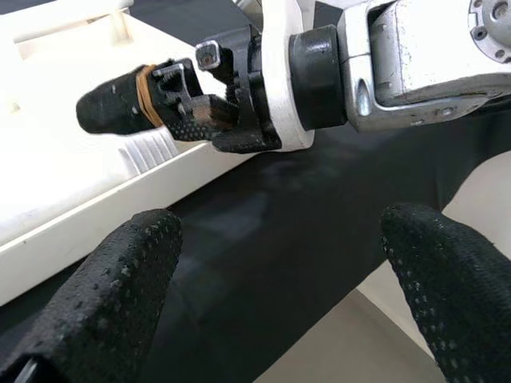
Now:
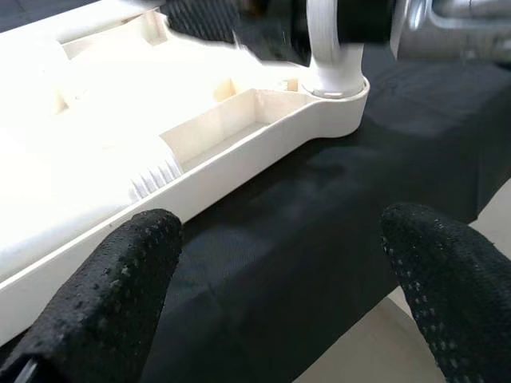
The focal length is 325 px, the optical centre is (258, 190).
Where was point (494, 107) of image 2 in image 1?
hidden
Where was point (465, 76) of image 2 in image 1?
hidden
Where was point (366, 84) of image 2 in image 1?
hidden
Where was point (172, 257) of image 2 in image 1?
on the gripper
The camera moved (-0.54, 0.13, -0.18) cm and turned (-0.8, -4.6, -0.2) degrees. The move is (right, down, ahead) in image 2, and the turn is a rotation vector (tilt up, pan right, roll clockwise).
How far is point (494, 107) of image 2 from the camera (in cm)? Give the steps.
Match in image 1: hidden, so can't triangulate
Estimated depth ≈ 27.3 cm
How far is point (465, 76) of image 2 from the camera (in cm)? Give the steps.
Match in image 1: hidden, so can't triangulate
Estimated depth ≈ 30.8 cm
